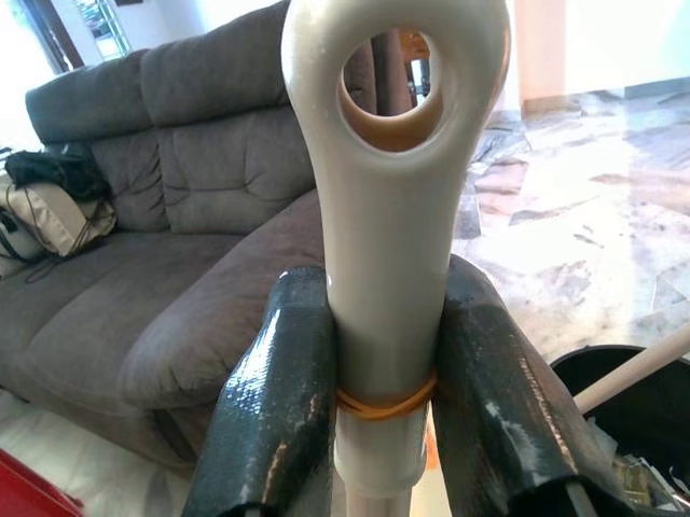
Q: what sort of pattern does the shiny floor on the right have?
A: it has a marble-like pattern with darker veins and patches.
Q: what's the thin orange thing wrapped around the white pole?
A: it looks like a rubber band.
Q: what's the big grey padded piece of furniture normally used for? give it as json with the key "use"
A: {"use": "sitting or lounging on"}
Q: distance camera the broom handle seen at (394, 215)
(in inches)
A: 2.4 inches
Q: Distance, the broom handle seen at (394, 215) to the spot at pixel (88, 351) (inches)?
A: 40.2 inches
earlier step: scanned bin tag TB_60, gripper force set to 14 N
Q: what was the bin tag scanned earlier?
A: the bin tag was TB_60.
